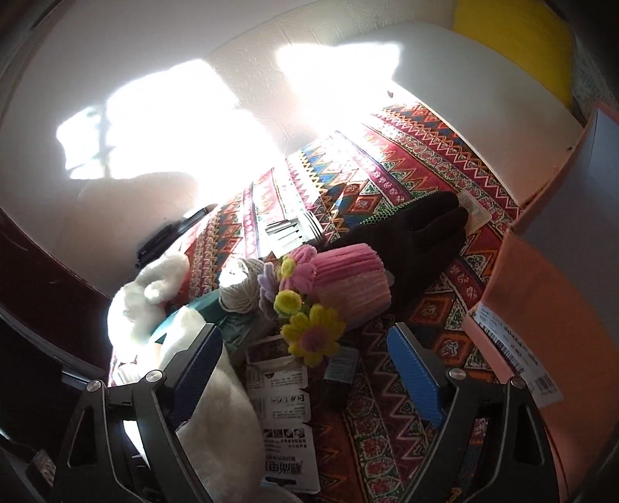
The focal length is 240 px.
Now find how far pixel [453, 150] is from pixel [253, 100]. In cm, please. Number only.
41.1
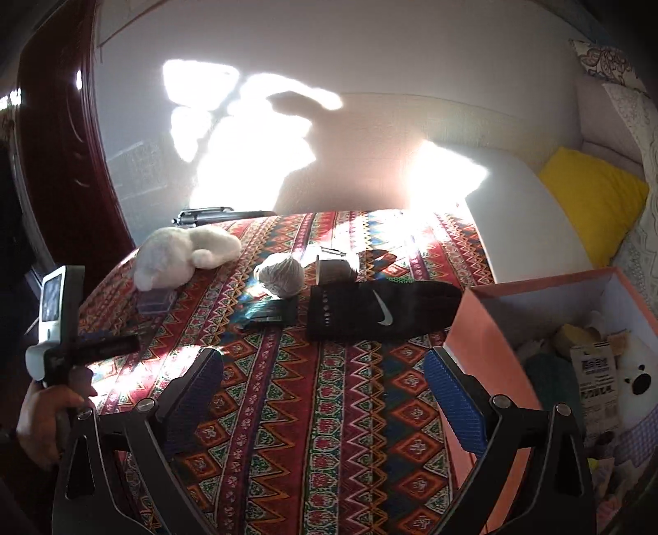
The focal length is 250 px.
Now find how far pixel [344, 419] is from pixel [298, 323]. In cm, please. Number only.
14.5
